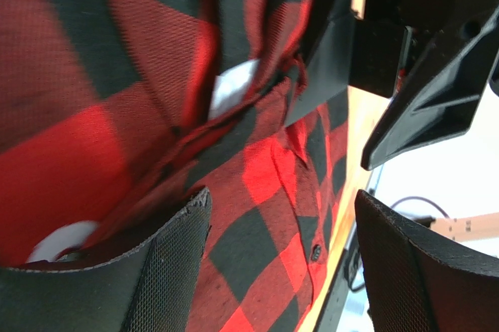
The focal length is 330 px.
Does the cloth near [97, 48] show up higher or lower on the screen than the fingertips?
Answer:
In the photo, the cloth near [97, 48] appears higher than the fingertips.
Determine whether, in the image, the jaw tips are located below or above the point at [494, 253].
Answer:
The jaw tips appear above the point at [494, 253] in the image.
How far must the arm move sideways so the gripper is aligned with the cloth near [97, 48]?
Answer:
Roughly 51 millimeters left.
